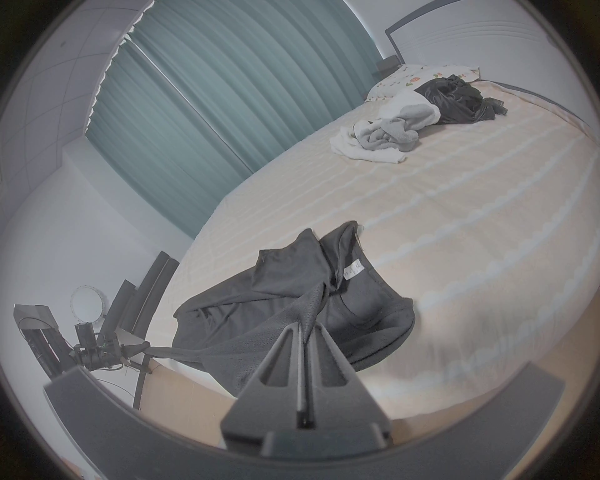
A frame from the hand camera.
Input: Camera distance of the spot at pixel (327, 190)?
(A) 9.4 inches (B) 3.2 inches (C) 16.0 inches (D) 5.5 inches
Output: (C) 16.0 inches
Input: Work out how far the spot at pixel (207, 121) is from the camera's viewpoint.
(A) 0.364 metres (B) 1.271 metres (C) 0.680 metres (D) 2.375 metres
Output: (B) 1.271 metres
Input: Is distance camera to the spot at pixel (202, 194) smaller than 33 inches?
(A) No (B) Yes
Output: (A) No
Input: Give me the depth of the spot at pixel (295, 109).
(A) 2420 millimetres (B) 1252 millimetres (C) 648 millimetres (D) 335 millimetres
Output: (B) 1252 millimetres
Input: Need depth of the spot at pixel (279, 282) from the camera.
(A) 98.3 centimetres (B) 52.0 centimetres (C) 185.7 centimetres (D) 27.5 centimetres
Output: (D) 27.5 centimetres
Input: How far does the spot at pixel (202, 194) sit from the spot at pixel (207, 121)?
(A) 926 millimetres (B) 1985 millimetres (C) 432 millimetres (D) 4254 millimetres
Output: (A) 926 millimetres
